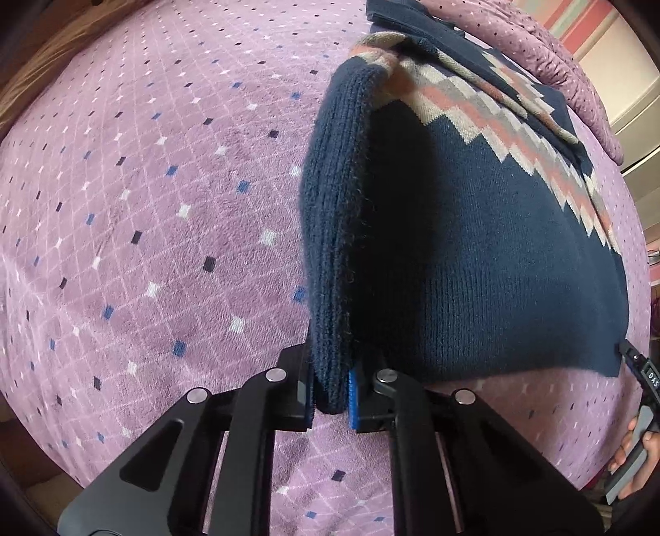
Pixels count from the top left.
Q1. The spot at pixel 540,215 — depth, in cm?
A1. about 16.8 cm

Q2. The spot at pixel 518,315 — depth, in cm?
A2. about 14.0 cm

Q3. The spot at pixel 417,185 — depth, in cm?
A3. about 15.3 cm

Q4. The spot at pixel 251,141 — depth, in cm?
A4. about 15.2 cm

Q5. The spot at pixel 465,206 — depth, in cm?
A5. about 15.8 cm

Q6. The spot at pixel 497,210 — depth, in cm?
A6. about 16.4 cm

